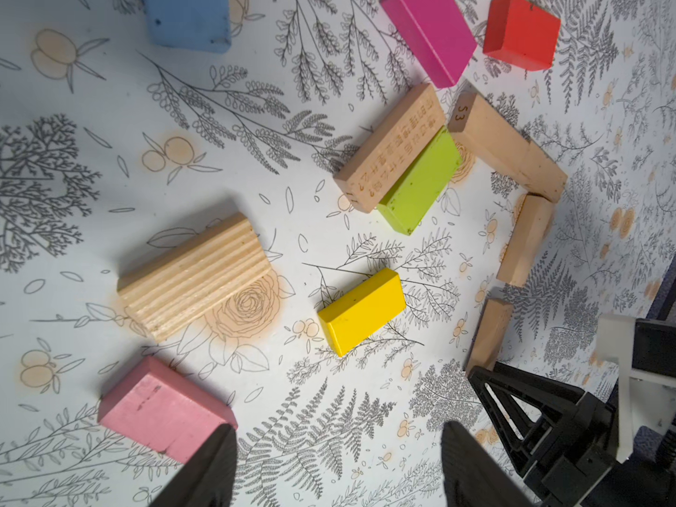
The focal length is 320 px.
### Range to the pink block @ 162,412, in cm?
It's 14.7 cm away.

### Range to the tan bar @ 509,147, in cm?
It's 23.1 cm away.

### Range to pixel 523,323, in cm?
It's 34.4 cm away.

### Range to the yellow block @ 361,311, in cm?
It's 19.9 cm away.

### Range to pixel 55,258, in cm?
It's 12.4 cm away.

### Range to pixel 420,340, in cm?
It's 26.0 cm away.

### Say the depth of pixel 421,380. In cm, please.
The camera is 27.4 cm from pixel 421,380.

